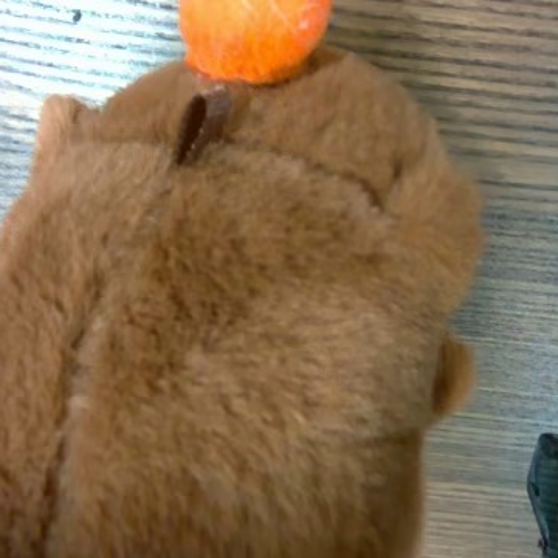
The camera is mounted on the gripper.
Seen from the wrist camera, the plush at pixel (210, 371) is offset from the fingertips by 10 mm to the left.
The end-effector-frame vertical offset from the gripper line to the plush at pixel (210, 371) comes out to 33 mm up.
